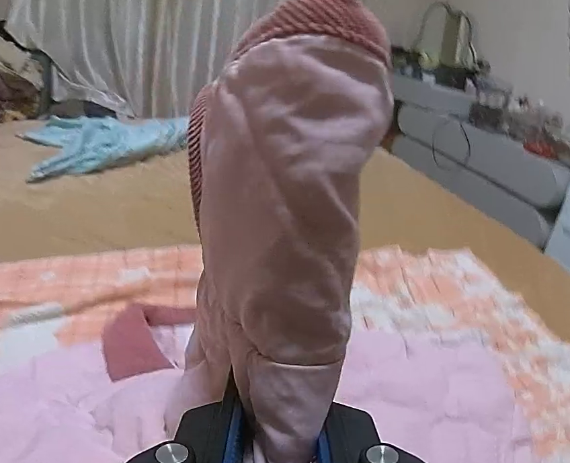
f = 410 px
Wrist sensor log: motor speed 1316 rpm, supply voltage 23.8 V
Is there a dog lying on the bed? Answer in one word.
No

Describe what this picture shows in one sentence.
A gripper holds up part of a pink garment above a bed with a patterned cover, with a room in the background.

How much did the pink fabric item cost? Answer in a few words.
Can't tell from the photo.

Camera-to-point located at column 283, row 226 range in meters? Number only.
0.07

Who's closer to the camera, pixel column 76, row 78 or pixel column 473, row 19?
pixel column 76, row 78

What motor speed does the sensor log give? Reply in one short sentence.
The motor speed is 1316 rpm.

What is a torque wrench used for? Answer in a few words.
Tightening bolts to a set torque.

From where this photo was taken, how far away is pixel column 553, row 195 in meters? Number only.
1.41

